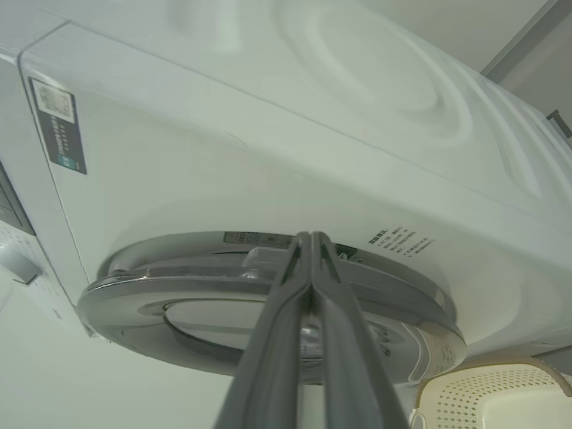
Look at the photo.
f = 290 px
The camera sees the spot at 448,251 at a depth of 8.2 in.
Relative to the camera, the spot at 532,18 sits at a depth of 23.6 in.
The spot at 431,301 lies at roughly 9.3 in from the camera.
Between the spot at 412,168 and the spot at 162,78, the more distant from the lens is the spot at 412,168.
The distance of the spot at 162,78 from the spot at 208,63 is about 1.2 in.
